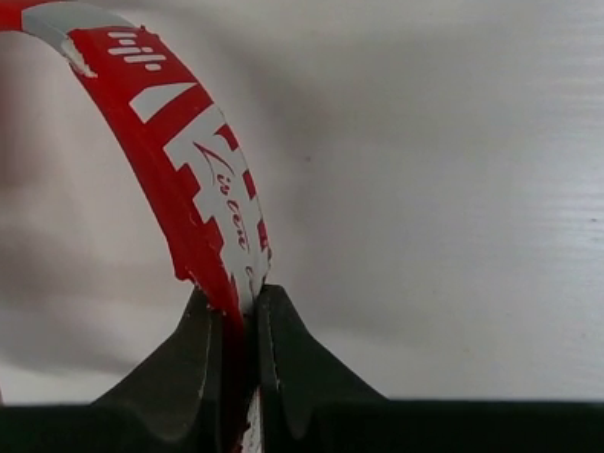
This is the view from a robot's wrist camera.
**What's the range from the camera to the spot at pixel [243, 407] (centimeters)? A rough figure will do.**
Maybe 12 cm.

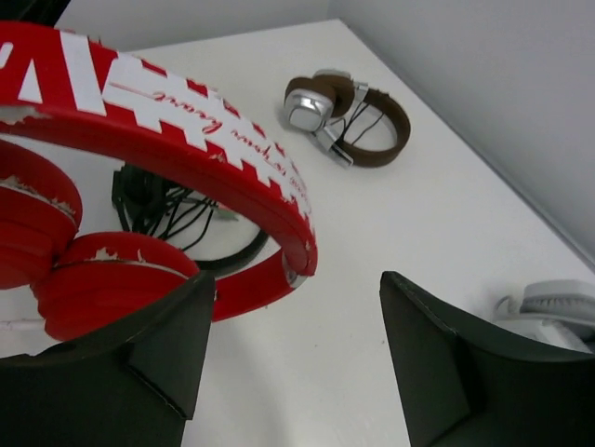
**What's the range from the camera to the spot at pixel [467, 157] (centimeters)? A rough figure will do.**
Maybe 60 cm.

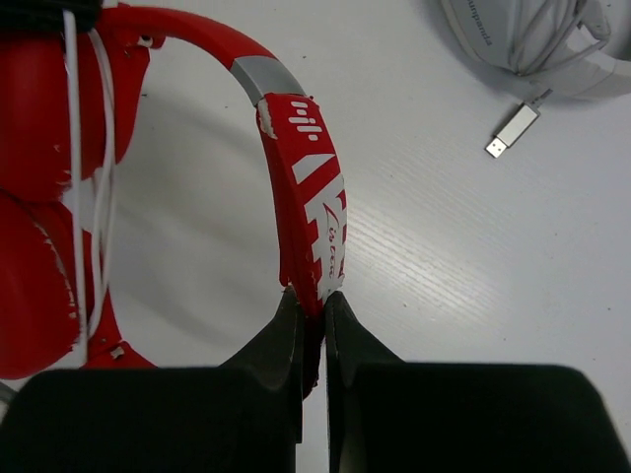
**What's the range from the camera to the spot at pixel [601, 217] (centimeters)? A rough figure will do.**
Maybe 32 cm.

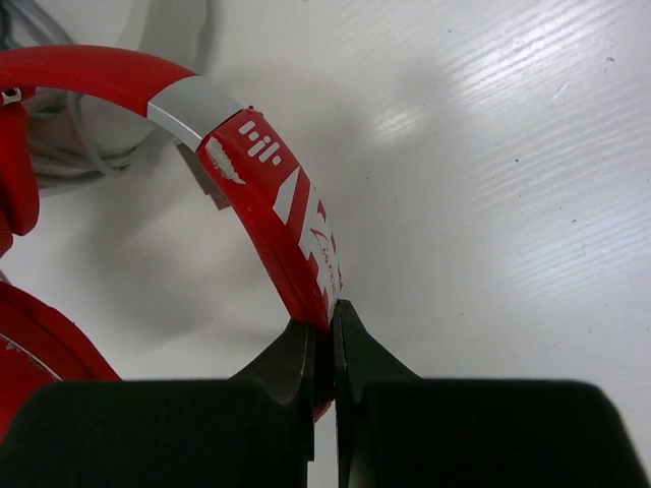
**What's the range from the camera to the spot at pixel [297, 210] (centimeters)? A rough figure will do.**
Maybe 11 cm.

